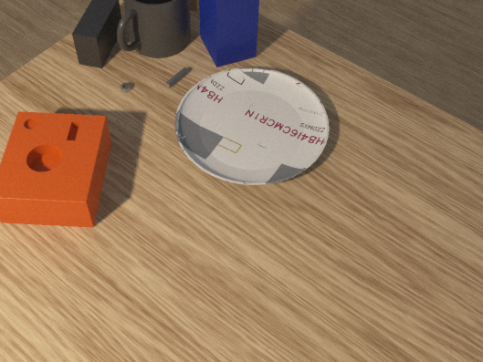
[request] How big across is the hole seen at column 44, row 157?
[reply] ~1.6 inches
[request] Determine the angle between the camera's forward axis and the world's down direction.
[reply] ~35 deg
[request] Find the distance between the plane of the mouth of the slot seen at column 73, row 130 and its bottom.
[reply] ~0.4 inches
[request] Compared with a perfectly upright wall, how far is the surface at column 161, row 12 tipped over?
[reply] ~0 deg
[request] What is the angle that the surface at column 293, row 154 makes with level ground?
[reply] ~7 deg
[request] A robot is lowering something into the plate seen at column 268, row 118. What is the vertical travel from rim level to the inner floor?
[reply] ~0.5 inches
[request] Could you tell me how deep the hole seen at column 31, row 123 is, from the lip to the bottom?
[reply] ~0.2 inches
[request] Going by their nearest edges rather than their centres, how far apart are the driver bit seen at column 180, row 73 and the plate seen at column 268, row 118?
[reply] ~1.3 inches
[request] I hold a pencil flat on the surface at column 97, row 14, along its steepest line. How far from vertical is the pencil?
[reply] ~90 deg
